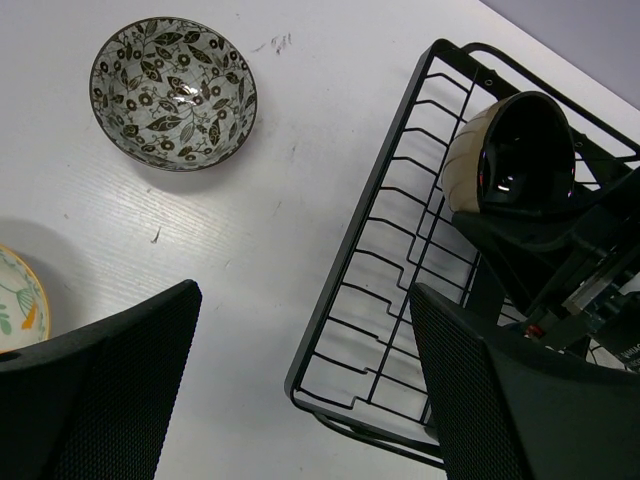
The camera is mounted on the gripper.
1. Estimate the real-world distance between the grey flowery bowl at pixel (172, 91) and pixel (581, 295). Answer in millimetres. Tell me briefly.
About 326 mm apart.
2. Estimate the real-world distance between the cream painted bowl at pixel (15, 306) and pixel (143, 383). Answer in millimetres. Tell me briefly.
About 258 mm apart.
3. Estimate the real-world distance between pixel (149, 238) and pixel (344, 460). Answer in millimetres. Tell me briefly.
About 268 mm apart.
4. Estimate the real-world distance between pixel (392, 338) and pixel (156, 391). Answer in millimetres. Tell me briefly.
About 302 mm apart.
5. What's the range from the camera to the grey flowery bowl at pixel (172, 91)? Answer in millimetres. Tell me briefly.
Depth: 330 mm.
